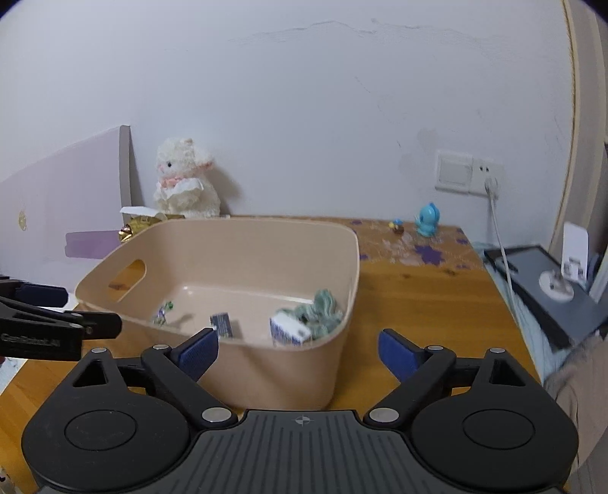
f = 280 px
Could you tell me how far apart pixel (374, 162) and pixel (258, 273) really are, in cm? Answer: 38.1 cm.
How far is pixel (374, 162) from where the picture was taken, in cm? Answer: 59.2 cm.
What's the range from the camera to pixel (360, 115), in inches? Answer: 21.3 in.
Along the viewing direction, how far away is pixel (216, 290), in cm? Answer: 42.7 cm.
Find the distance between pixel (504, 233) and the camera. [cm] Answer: 60.9 cm.
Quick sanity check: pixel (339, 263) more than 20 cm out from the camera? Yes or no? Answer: Yes.
